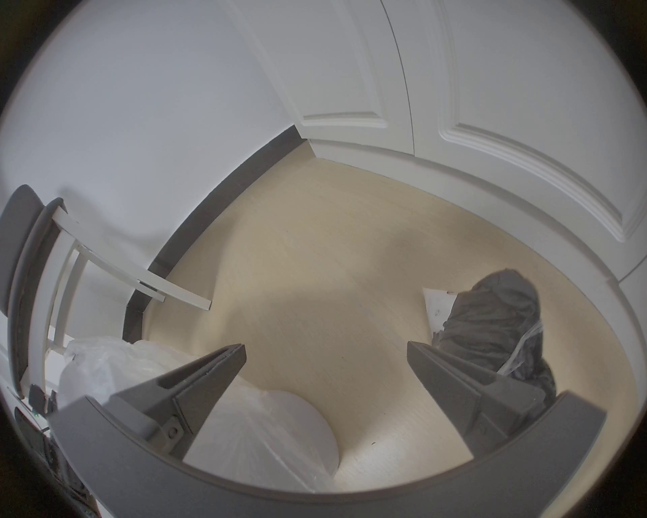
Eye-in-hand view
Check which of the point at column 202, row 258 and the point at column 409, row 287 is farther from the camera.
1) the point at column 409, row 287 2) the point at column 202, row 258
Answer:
2
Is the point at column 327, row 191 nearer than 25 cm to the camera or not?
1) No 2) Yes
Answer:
1
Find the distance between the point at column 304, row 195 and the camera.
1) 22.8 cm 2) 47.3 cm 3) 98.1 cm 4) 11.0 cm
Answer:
2
